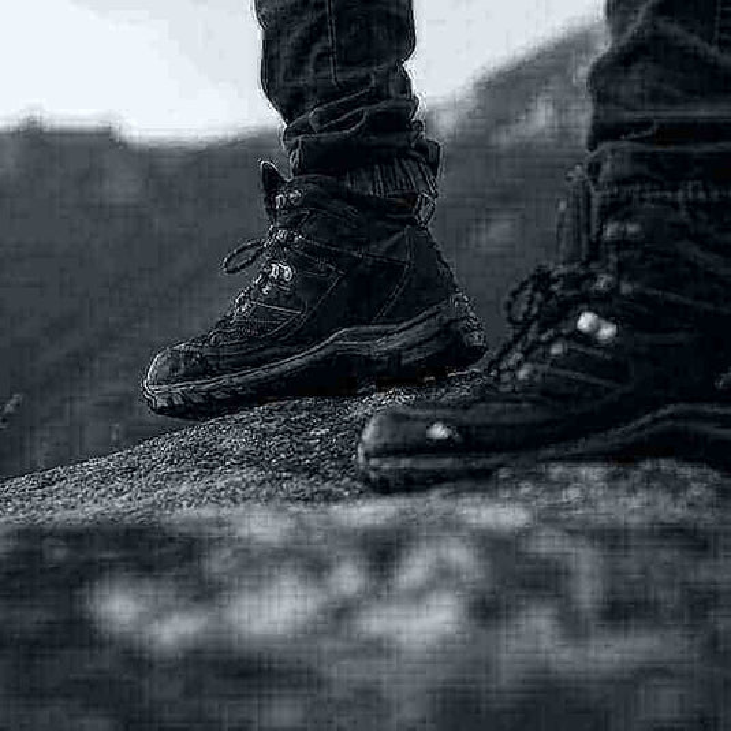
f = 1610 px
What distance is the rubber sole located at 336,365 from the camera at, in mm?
1394
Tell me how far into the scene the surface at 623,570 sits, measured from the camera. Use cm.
90.6
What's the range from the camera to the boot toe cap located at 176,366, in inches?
55.2
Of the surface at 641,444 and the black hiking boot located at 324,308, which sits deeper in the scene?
black hiking boot located at 324,308
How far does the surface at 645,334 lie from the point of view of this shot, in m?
1.080
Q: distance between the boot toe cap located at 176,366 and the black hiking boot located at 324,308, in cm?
14.1
